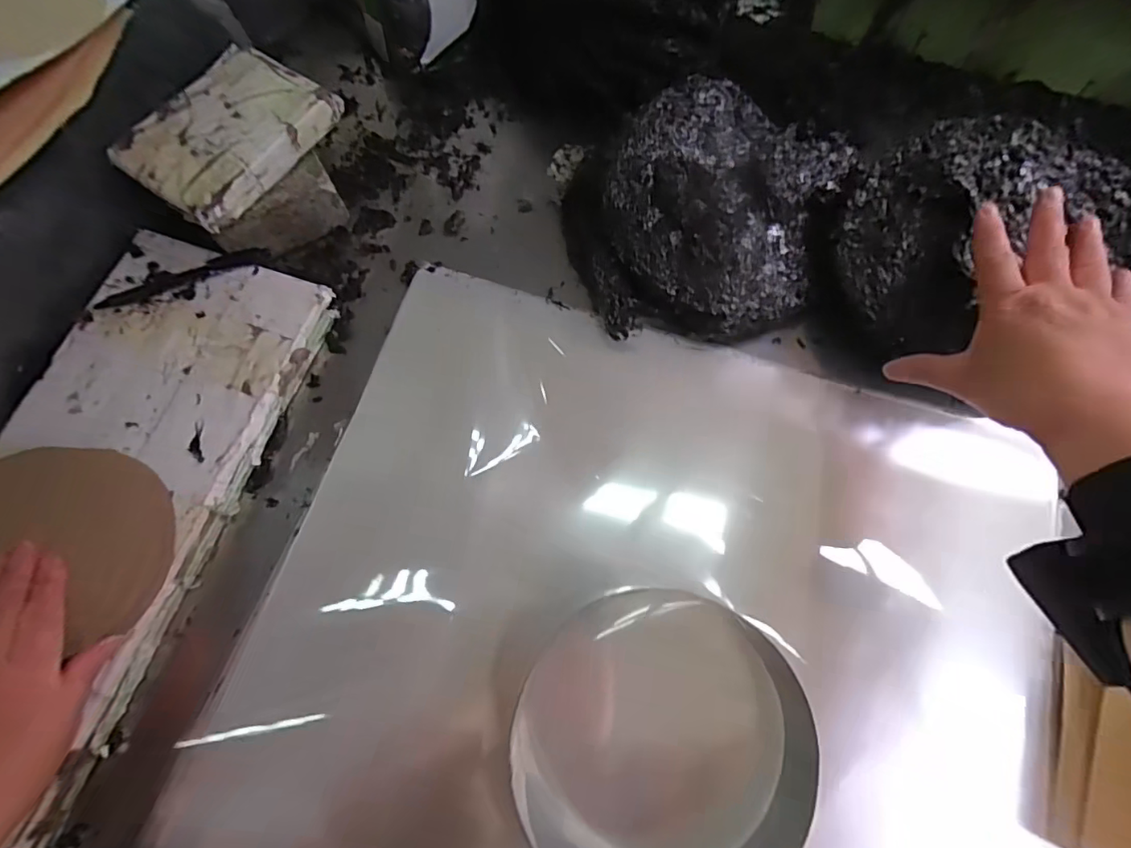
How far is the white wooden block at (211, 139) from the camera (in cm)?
40.8
